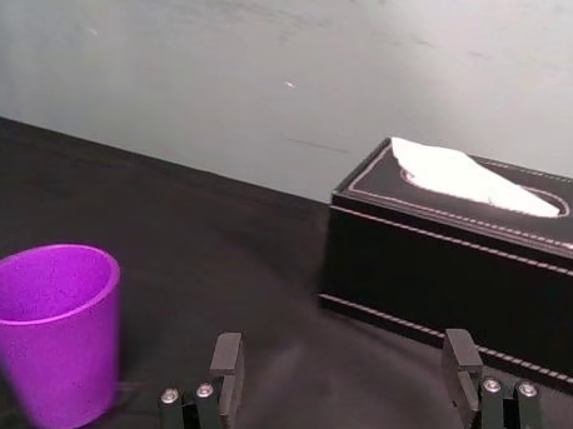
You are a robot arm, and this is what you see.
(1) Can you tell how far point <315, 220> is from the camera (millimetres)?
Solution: The camera is 473 millimeters from point <315, 220>.
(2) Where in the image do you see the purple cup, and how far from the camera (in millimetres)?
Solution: <49, 332>, 223 millimeters
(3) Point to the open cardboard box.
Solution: I don't see any open cardboard box in this image.
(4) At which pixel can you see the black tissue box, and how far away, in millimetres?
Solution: <508, 265>, 283 millimeters
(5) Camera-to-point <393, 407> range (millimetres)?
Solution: About 288 millimeters from the camera.
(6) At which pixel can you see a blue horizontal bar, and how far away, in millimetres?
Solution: There isn't a blue horizontal bar in this view.
